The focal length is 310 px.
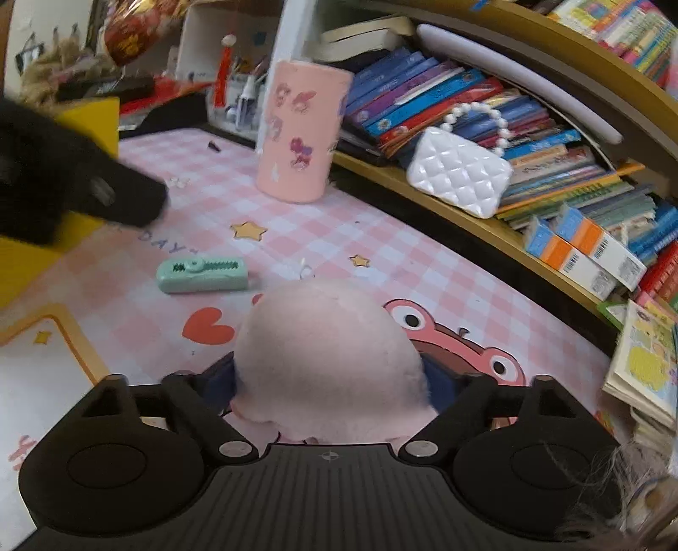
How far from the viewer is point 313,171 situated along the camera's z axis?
35.2 cm

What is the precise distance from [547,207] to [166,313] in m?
0.460

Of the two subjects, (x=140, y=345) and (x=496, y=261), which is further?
(x=496, y=261)

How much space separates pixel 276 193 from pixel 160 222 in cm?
14.1

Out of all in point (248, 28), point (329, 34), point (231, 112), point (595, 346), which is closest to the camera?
point (595, 346)

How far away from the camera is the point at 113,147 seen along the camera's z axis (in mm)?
228

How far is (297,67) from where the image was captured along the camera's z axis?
27.9 centimetres

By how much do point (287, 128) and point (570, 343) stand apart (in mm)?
410

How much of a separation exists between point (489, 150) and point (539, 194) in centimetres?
9.5

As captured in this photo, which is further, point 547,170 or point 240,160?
point 240,160

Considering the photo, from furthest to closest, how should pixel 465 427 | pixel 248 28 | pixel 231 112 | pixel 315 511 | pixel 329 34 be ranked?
pixel 248 28 > pixel 231 112 > pixel 329 34 > pixel 465 427 > pixel 315 511

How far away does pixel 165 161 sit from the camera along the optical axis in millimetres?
398

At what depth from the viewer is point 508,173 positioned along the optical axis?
338 mm

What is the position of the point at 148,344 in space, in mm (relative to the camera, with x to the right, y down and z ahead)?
(-114, 40, 175)

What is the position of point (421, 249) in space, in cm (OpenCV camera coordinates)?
(11.0, -3.8, 35.9)

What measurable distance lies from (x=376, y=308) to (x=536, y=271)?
0.328 m

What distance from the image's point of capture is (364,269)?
29.9cm

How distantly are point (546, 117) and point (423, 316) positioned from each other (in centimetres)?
33.3

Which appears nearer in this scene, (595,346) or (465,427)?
(465,427)

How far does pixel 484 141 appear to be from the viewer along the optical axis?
1.179 ft

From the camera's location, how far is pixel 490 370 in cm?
23.1

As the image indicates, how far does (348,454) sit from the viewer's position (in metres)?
0.056

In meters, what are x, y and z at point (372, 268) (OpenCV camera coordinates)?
(0.043, -0.013, 0.302)
